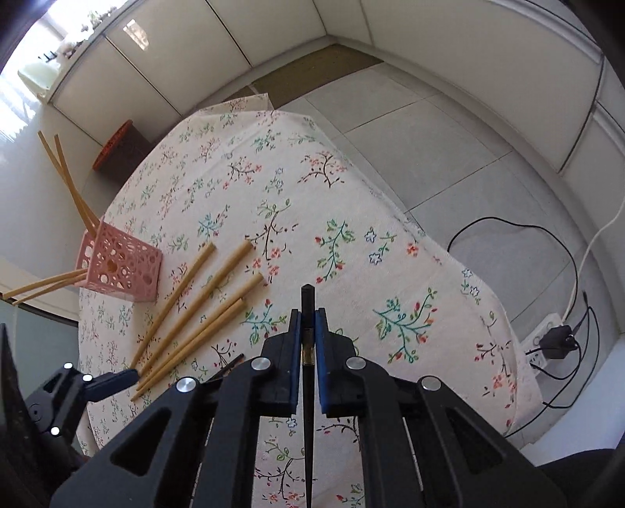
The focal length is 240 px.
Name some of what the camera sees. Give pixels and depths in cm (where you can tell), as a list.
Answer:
- black chopstick (308, 296): 12.1 cm
- red-lined bin (117, 152): 63.8 cm
- round table (352, 218): 19.5 cm
- power strip (537, 358)

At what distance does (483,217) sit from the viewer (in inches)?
15.36

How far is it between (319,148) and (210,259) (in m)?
0.17

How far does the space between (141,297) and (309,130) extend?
0.974 feet

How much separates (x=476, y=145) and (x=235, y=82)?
104.2cm

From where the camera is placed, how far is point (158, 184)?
1.133 feet

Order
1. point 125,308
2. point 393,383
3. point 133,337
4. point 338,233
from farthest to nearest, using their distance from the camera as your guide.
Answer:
point 125,308, point 133,337, point 338,233, point 393,383

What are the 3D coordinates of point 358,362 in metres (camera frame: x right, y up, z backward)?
(0.016, -0.035, -0.074)

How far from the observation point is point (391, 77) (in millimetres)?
625

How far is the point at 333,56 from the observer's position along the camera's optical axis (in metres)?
0.79

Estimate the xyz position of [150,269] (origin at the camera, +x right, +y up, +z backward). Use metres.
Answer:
(-0.197, -0.014, -0.255)

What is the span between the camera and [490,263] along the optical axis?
36.0 centimetres

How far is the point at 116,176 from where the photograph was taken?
0.73m

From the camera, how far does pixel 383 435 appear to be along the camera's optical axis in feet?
0.14

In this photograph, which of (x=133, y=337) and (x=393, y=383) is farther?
(x=133, y=337)

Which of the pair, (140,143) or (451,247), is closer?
(451,247)

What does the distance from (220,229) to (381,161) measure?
1.404ft

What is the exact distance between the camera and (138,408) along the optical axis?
20.9cm
